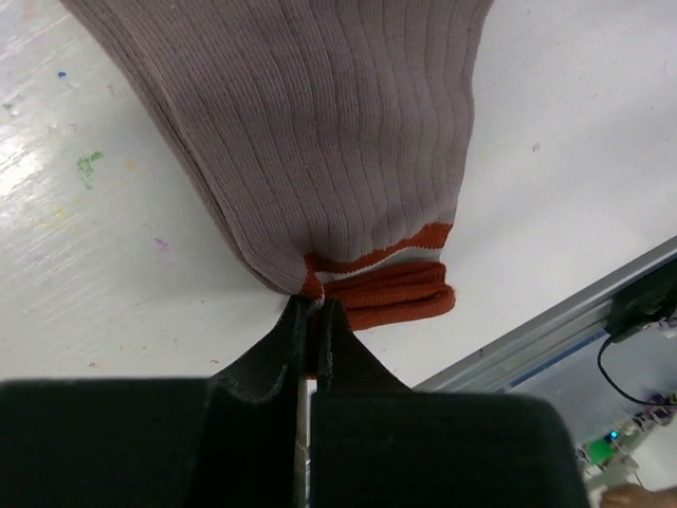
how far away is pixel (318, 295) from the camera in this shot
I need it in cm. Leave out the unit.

14.1

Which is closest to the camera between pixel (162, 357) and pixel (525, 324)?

pixel (162, 357)

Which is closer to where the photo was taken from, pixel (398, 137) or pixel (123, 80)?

pixel (123, 80)

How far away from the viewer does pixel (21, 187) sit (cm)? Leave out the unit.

9.7

